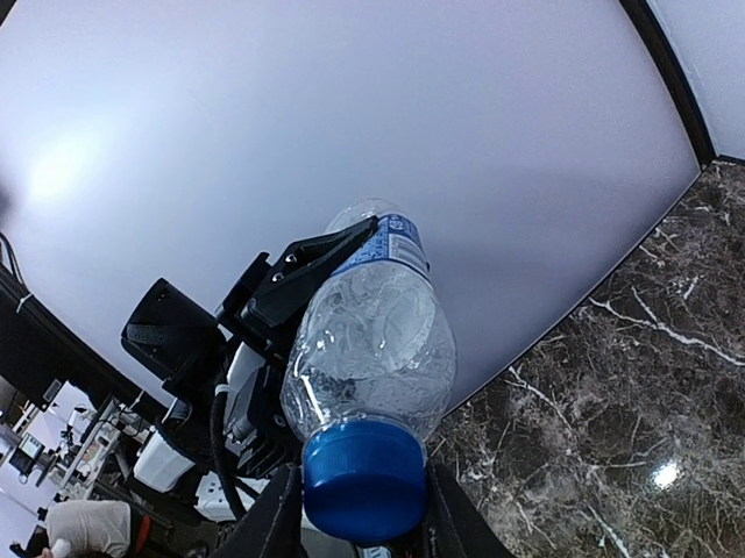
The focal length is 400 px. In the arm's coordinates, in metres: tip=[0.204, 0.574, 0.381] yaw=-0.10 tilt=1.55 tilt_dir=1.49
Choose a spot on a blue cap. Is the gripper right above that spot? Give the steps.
Blue cap: pixel (363, 467)
Spot straight below the gripper: (363, 482)
Error right in the image ≈ 0.013 m
Error up in the image ≈ -0.009 m, after correcting for the viewing angle (in raw pixels, the point is above the landing spot)
Image right, in the arm's axes = (cos(yaw), sin(yaw)) = (cos(-0.10), sin(-0.10)) = (0.995, -0.100)
Image up, in the arm's axes = (-sin(yaw), cos(yaw)) = (0.100, 0.995)
Move = error right × image right + error up × image up = 0.013 × (0.995, -0.100) + (-0.009) × (0.100, 0.995) = (0.012, -0.010) m
Target = tip + move = (0.204, 0.574) + (0.012, -0.010) = (0.216, 0.564) m
Distance to move = √(0.012² + (-0.010)²) = 0.016 m
Lined up (within 0.02 m)? 0.016 < 0.02, so yes
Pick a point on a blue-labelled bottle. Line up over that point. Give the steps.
Blue-labelled bottle: pixel (370, 371)
Spot straight below the gripper: (363, 482)
Error right in the image ≈ 0.012 m
Error up in the image ≈ 0.027 m
Image right, in the arm's axes = (cos(yaw), sin(yaw)) = (cos(-0.10), sin(-0.10)) = (0.995, -0.100)
Image up, in the arm's axes = (-sin(yaw), cos(yaw)) = (0.100, 0.995)
Move = error right × image right + error up × image up = 0.012 × (0.995, -0.100) + 0.027 × (0.100, 0.995) = (0.015, 0.026) m
Target = tip + move = (0.204, 0.574) + (0.015, 0.026) = (0.219, 0.600) m
Distance to move = √(0.015² + 0.026²) = 0.030 m
Already lined up (within 0.02 m)? 0.030 ≥ 0.02, so no
